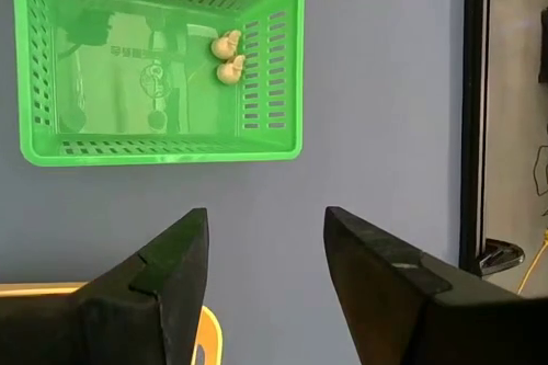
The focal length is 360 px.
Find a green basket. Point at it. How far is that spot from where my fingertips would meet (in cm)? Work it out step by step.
Where the fingertips would meet: at (265, 230), depth ≈ 10.9 cm
Green basket: at (127, 103), depth ≈ 22.4 cm
Ahead = object depth − fingertip depth = 22.4 − 10.9 = 11.5 cm
Right of the fingertips ≈ -7.5 cm
Down from the fingertips ≈ -6.0 cm
Straight-line distance = √(ahead² + right² + down²) = √(11.5² + (-7.5)² + (-6.0)²) = 15.0 cm
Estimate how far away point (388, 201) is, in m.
0.348
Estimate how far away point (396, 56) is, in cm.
34.1
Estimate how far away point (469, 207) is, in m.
0.398
